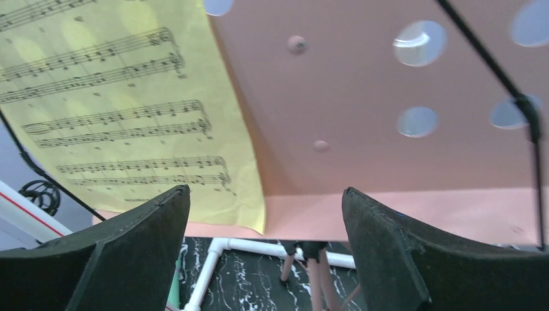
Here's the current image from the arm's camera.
Query: If the jaws kept going straight ahead, would they pass within 40 millimetres of the yellow sheet at [119, 105]?
(A) Yes
(B) No
Result: (B) No
Query: Tell me how much farther the gripper must advance to line up with the yellow sheet at [119, 105].
(A) 60 millimetres
(B) 37 millimetres
Result: (A) 60 millimetres
Query: how far r the fingers from the tripod at [321, 281]
(A) 411 millimetres
(B) 232 millimetres
Result: (B) 232 millimetres
